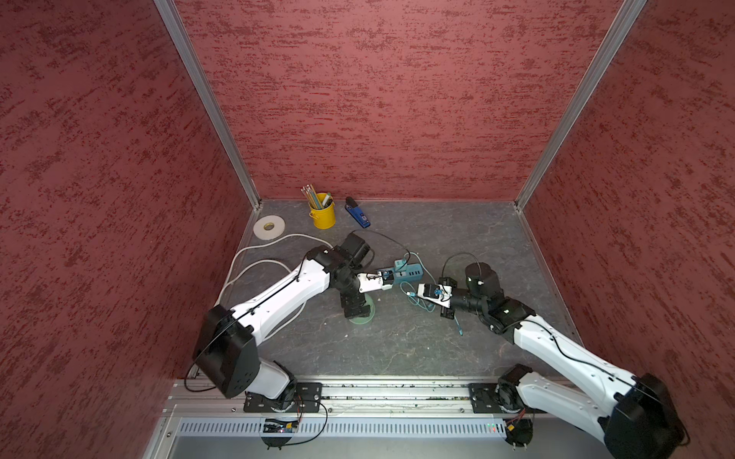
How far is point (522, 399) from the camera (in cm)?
63.6
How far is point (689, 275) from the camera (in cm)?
59.7
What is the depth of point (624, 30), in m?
0.744
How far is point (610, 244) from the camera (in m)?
0.798
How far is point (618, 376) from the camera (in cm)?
44.0
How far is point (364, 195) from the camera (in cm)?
124.0
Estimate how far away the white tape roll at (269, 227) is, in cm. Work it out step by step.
Edge pixels: (253, 227), (285, 227)
Actual span ≈ 13.1 cm
Span in pixels = 285 - 253 = 32 px
Focal length ≈ 280 px
Depth = focal length × actual span / span in pixels = 280 × 13.1 / 32 = 114.6 cm
